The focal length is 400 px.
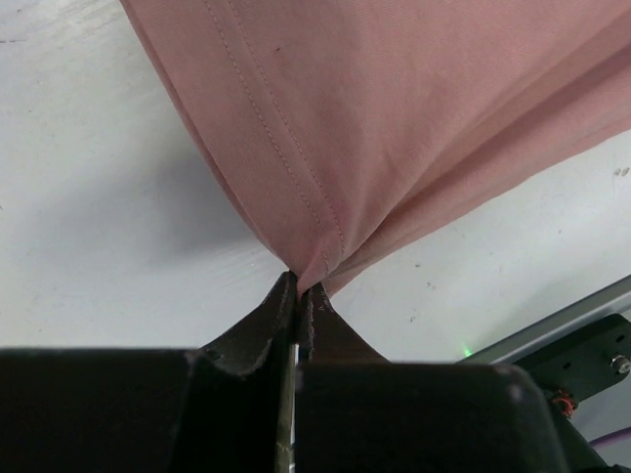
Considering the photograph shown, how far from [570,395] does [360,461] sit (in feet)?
1.08

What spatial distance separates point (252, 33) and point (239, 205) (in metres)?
0.07

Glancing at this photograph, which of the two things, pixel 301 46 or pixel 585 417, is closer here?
pixel 301 46

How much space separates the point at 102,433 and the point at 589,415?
16.16 inches

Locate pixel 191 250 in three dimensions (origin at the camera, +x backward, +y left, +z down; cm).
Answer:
(-17.1, 5.3, 0.6)

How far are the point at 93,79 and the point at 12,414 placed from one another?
130mm

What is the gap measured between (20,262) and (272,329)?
0.12 m

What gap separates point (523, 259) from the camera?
222 mm

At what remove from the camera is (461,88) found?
0.470 ft

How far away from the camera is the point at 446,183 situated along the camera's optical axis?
163 millimetres

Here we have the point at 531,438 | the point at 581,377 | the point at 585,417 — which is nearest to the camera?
the point at 531,438

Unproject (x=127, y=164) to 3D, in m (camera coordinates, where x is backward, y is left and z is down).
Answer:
(-0.148, 0.069, -0.027)

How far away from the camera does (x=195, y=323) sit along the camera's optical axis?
191 millimetres

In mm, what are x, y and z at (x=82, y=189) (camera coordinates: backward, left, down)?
(-148, 86, -17)

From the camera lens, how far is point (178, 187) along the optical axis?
0.16 meters

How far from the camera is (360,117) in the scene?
0.462ft

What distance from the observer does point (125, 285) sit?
0.564 feet

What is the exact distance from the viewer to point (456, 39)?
0.442ft

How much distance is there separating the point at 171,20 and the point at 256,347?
10.1 centimetres

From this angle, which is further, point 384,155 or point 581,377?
point 581,377

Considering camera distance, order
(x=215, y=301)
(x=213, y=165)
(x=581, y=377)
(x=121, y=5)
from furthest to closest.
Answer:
(x=581, y=377) → (x=215, y=301) → (x=213, y=165) → (x=121, y=5)

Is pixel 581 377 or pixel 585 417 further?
pixel 585 417

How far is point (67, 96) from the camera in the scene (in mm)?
132
